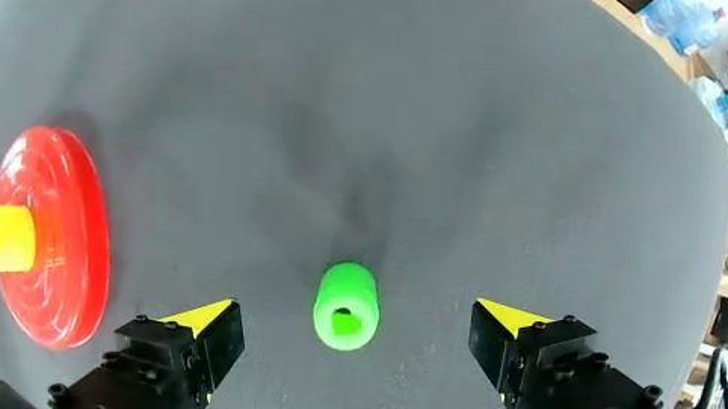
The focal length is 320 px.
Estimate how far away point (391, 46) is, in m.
0.172
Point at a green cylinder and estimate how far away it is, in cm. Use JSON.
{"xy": [346, 302], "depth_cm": 11.0}
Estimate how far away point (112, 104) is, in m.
0.163
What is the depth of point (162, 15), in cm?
16.9
